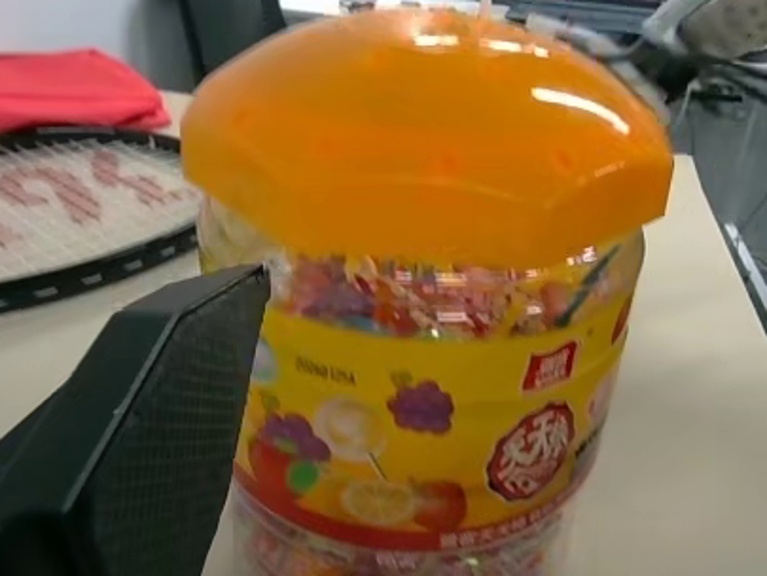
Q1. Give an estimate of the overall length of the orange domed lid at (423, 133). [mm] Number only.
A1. 118

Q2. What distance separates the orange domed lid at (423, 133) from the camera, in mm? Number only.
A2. 159

